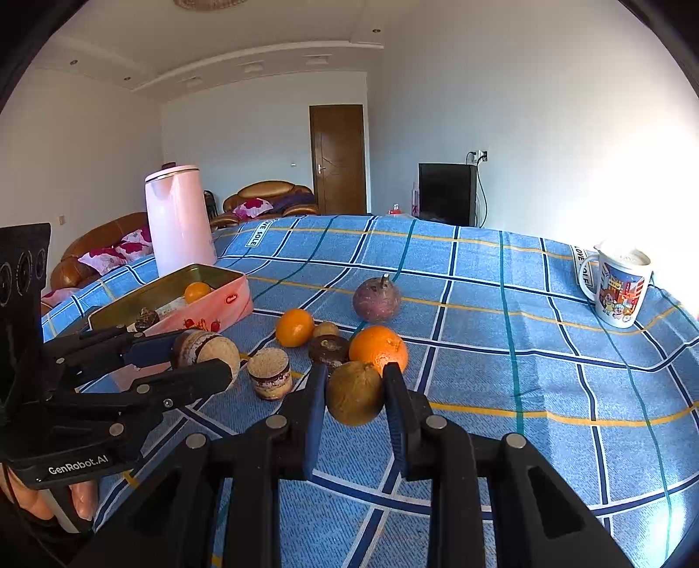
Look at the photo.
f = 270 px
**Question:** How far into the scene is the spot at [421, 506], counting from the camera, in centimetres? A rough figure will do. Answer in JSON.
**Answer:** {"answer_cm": 11}

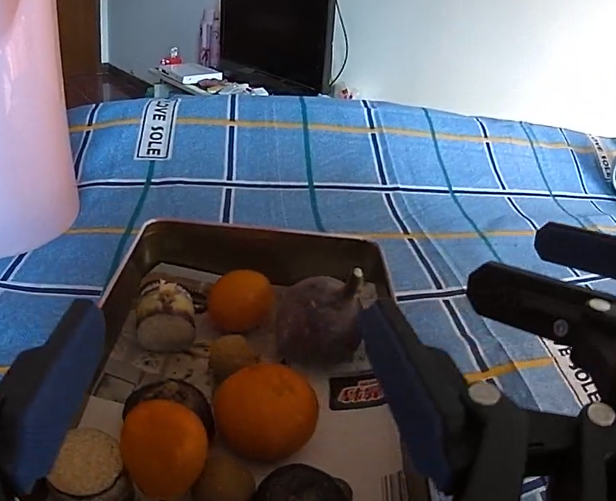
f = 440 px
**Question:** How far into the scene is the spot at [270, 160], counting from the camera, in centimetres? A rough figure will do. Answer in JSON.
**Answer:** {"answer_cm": 43}

